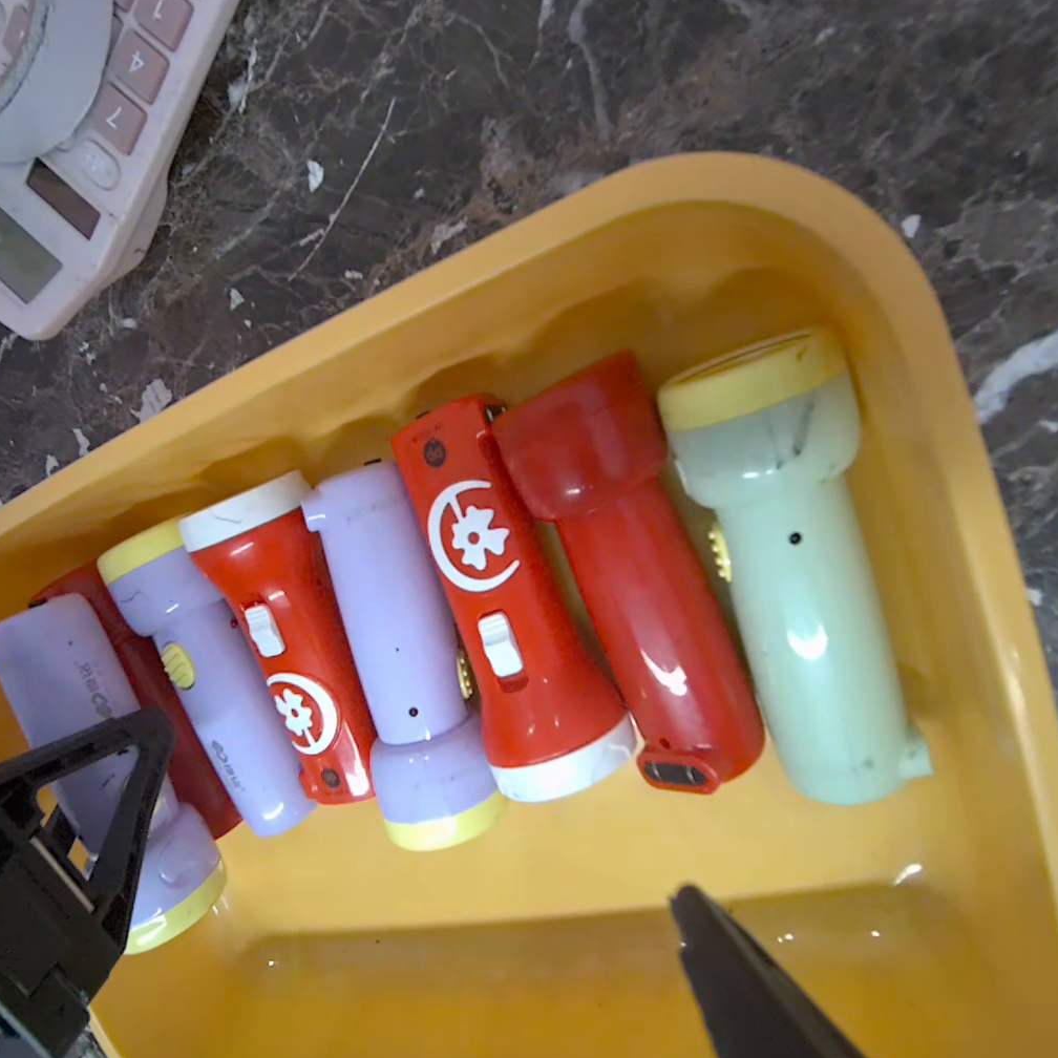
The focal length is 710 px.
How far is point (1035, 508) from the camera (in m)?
0.20
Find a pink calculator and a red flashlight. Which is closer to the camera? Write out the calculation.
Pink calculator: at (29, 214), depth ≈ 27.2 cm
Red flashlight: at (582, 442), depth ≈ 19.7 cm
Comparison: 19.7 < 27.2
Closer: red flashlight
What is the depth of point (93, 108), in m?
0.26
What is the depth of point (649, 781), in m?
0.22
